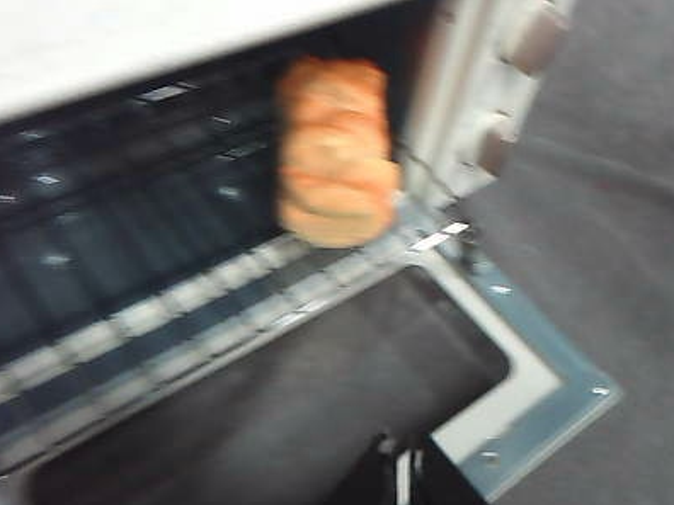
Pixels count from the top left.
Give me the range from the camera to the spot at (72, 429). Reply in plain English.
Its depth is about 36.3 centimeters.
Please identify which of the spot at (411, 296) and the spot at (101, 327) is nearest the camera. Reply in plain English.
The spot at (101, 327) is the nearer one.
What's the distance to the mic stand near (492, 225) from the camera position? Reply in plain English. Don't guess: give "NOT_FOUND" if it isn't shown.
NOT_FOUND
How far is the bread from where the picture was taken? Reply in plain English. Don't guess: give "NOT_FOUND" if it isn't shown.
About 36.3 centimeters.
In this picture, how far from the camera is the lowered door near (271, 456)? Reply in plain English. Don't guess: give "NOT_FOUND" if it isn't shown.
The camera is 38.9 centimeters from the lowered door near (271, 456).
